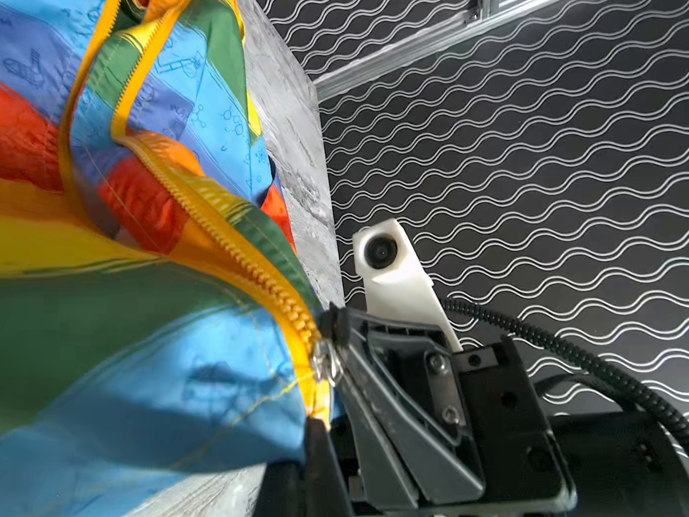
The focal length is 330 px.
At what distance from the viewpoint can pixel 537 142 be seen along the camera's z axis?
65.6 cm

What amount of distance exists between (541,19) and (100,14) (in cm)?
78.7

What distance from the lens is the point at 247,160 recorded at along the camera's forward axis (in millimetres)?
325

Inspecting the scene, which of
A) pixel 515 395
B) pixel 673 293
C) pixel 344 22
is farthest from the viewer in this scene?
pixel 344 22

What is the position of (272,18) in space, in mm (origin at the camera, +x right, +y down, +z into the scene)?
(-140, -431, 608)

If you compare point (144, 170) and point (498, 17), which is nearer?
point (144, 170)

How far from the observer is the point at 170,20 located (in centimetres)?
24.2

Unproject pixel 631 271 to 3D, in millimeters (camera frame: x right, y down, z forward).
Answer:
(445, 18, 580)

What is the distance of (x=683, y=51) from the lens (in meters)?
0.60

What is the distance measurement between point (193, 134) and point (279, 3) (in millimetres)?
470

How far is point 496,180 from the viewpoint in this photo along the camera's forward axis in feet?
2.20

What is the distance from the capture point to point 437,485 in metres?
0.13

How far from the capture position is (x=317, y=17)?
2.062 ft

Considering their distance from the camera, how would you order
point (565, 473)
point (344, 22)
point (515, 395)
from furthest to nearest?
point (344, 22) > point (515, 395) > point (565, 473)

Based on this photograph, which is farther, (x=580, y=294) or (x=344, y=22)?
(x=344, y=22)

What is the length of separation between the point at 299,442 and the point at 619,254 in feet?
2.22

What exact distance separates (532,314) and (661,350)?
0.530 ft

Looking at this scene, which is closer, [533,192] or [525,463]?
[525,463]

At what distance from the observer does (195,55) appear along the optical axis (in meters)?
0.26

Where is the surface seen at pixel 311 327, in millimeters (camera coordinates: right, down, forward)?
(-12, 21, 108)

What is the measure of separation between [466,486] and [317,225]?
0.55 m

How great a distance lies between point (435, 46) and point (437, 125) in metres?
0.17

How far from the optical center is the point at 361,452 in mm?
125
